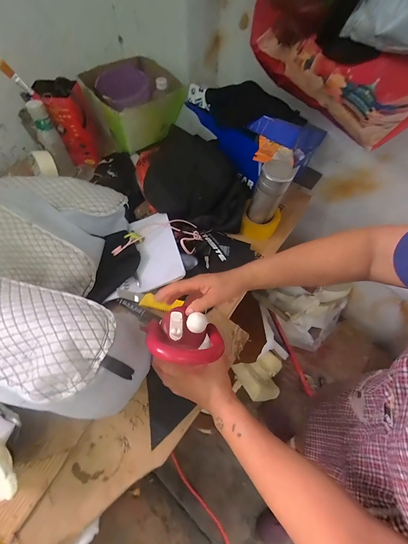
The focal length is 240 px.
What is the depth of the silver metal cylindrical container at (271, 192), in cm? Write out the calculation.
Edge pixels: (284, 160), (253, 222)
Actual size: about 17.2 cm
Apparent size = sqrt((284 - 253)^2 + (222 - 160)^2) = 69 px
Depth = focal length * actual size / apparent size = 240 * 17.2 / 69 = 59.8 cm
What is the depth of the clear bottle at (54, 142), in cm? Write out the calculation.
Edge pixels: (28, 99), (69, 176)
Actual size: about 23.9 cm
Apparent size = sqrt((69 - 28)^2 + (176 - 99)^2) = 87 px
Depth = focal length * actual size / apparent size = 240 * 23.9 / 87 = 65.9 cm
